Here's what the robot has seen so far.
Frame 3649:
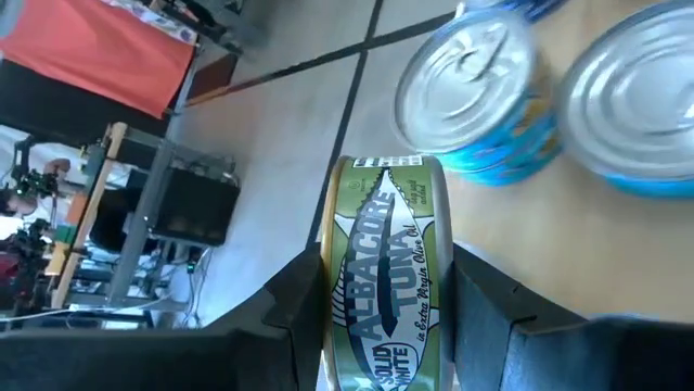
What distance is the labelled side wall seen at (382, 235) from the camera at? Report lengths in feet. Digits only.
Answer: 0.3
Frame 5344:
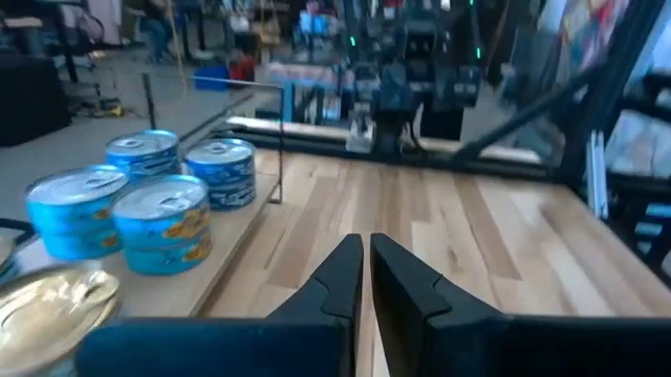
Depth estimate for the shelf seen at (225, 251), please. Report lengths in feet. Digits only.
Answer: 1.2
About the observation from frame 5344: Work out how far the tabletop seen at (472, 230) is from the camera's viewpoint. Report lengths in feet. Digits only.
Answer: 1.7
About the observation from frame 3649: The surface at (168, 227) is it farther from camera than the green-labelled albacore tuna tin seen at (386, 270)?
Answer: Yes.
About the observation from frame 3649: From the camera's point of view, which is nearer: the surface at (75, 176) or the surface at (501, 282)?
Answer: surface at (501, 282)
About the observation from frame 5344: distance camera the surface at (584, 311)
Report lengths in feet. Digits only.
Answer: 1.2
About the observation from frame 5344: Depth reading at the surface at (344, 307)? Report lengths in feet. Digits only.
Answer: 0.2
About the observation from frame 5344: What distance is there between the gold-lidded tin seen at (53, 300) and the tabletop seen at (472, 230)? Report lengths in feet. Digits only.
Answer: 1.6
